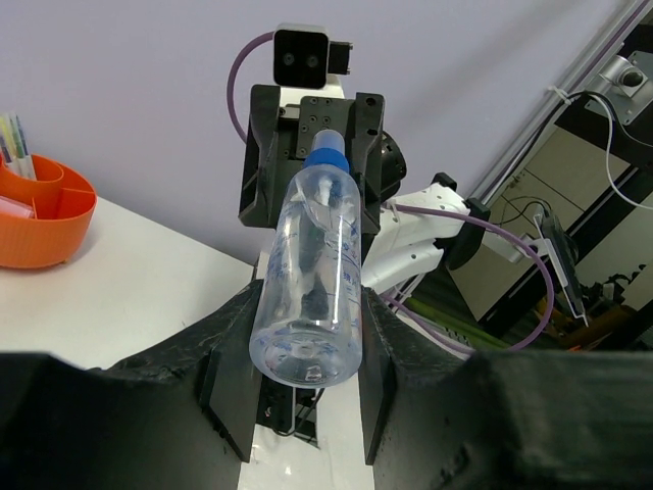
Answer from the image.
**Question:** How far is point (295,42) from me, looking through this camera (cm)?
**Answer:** Around 29.4 centimeters.

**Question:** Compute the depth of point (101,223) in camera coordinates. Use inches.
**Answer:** Around 25.6 inches.

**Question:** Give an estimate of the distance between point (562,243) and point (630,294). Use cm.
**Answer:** Around 308.6 centimeters.

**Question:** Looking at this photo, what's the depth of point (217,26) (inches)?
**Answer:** Around 24.3 inches.

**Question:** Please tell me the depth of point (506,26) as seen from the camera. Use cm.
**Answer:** Around 62.1 centimeters.

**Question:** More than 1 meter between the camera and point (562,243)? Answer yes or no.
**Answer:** No.

